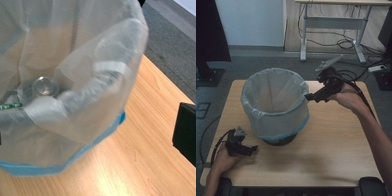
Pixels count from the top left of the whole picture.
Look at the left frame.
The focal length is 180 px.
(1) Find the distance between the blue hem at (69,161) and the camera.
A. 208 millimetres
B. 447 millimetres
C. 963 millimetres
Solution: A.
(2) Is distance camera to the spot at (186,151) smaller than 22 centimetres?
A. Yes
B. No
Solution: A.
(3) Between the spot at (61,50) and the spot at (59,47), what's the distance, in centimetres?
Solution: 0.8 centimetres
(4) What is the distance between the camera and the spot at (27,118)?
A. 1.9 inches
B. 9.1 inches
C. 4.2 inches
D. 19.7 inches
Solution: C.
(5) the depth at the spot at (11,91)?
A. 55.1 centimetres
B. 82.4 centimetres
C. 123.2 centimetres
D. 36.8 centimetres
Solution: D.
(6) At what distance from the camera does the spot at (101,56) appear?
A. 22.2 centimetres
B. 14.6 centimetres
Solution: B.
